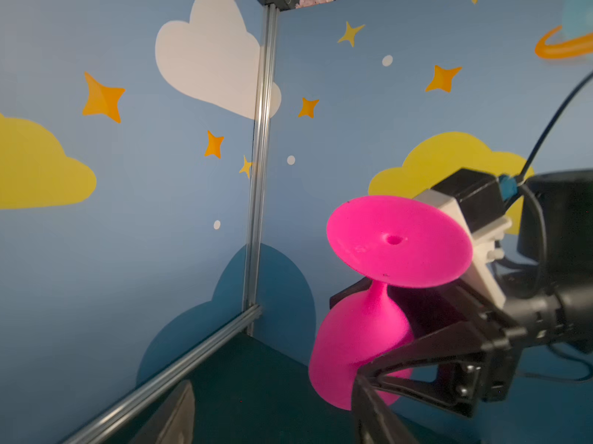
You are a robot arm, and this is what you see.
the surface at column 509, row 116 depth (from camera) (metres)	0.551
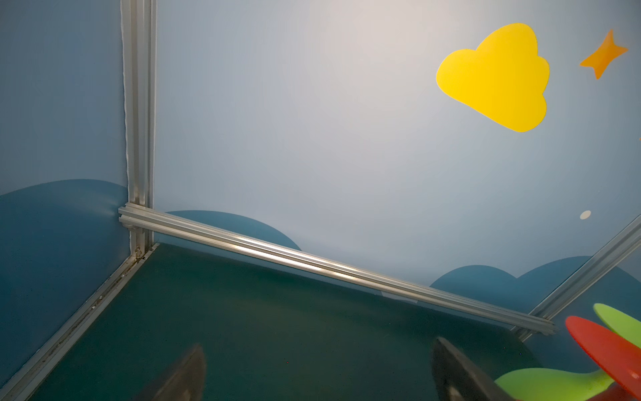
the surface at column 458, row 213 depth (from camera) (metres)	0.549
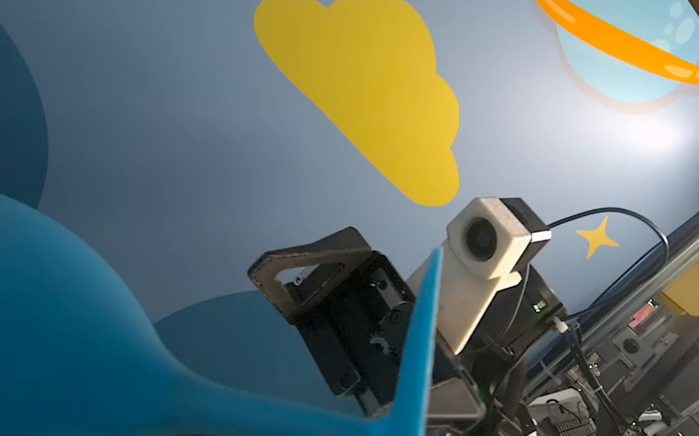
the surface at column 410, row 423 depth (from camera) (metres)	0.093
